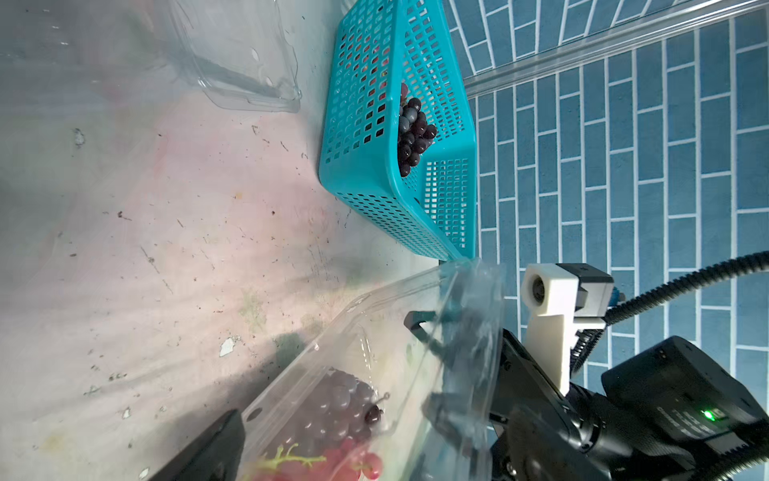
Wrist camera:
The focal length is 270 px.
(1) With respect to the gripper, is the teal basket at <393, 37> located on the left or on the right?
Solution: right
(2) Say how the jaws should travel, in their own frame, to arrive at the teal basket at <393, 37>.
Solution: right 1.4 cm, up 13.7 cm and forward 20.1 cm
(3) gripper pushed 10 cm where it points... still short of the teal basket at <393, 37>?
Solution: yes
